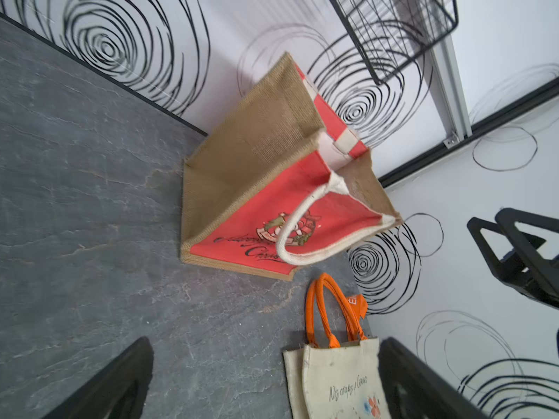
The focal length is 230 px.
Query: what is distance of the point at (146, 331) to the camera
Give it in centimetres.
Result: approximately 25.6 centimetres
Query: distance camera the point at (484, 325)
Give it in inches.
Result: approximately 22.8 inches
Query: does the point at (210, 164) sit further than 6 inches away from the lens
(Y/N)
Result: Y
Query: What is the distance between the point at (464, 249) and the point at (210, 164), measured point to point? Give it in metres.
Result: approximately 0.676 metres
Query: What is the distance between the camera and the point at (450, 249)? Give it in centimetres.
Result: approximately 66.2 centimetres
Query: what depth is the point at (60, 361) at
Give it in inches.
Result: approximately 7.7 inches
